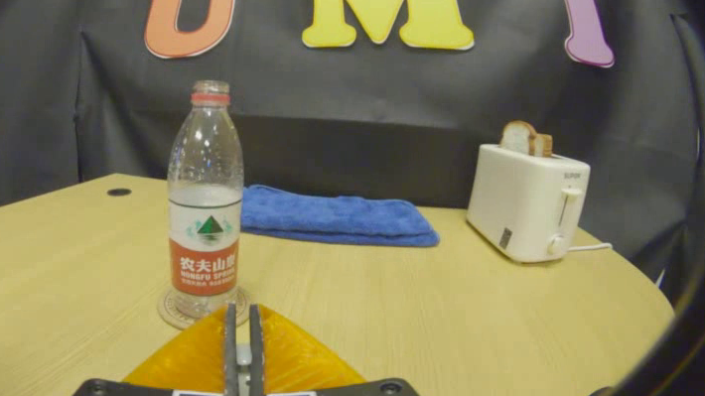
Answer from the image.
What's the distance to point column 283, row 199 from the camera position, in mm?
624 mm

What's the distance to point column 212, row 77 from the camera position, in mm?
669 mm

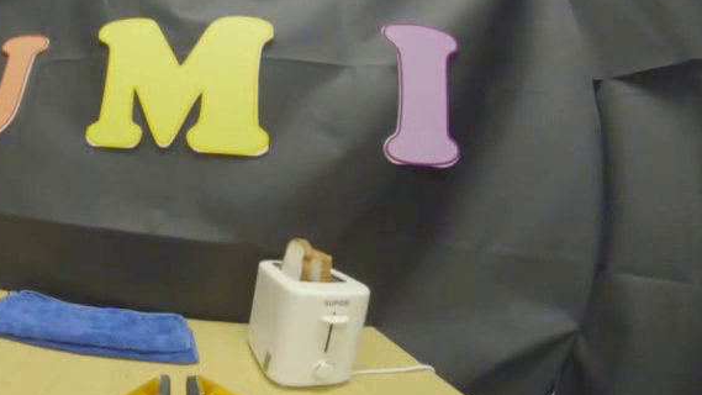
What's the distance to point column 69, row 21 from the camera position, in mm?
654 mm

What's the distance to point column 226, row 156 from the camera position, in mm?
700 mm

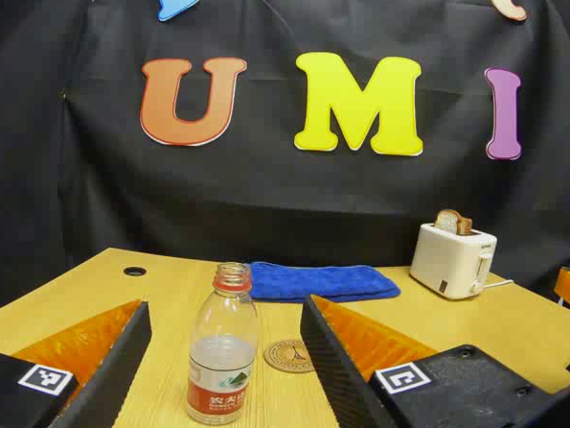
What's the distance to point column 421, row 269 from the camera position, in mm?
681 mm

What's the distance to point column 258, row 1 from the camera position, in mm?
643 mm

